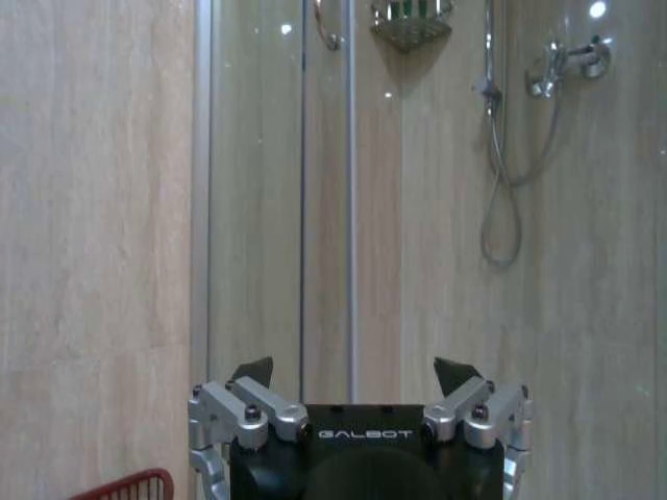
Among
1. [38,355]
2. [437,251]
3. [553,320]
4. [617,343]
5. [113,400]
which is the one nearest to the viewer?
[38,355]

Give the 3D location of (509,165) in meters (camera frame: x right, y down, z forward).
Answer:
(0.551, -0.225, 1.099)

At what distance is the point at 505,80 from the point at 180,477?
1268 millimetres

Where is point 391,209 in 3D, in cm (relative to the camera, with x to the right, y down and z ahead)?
(20.9, -14.3, 135.2)

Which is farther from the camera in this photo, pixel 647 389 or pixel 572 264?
pixel 572 264

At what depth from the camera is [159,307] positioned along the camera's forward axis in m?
0.760

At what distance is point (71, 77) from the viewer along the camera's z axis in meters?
0.652

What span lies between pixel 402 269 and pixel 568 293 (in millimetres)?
569

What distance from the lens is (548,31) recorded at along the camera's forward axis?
3.359ft

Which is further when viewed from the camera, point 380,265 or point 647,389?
point 380,265

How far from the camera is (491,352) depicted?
3.679 feet

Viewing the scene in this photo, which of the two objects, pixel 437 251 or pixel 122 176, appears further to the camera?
pixel 437 251

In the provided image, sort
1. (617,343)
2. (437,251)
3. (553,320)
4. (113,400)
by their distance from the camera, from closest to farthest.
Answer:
(113,400)
(617,343)
(553,320)
(437,251)

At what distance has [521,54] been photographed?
3.532 ft

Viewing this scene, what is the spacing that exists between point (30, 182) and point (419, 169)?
1.145 metres

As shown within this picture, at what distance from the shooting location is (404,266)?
4.490 feet

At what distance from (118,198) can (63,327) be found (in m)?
0.213

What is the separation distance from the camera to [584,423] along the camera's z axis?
37.13 inches

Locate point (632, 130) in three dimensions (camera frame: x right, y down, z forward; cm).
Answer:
(76.5, -24.9, 88.5)

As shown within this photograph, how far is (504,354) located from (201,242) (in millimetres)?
944

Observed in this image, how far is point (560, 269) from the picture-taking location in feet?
3.253

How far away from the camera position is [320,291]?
1.089 meters

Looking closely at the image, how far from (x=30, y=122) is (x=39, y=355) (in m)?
0.321
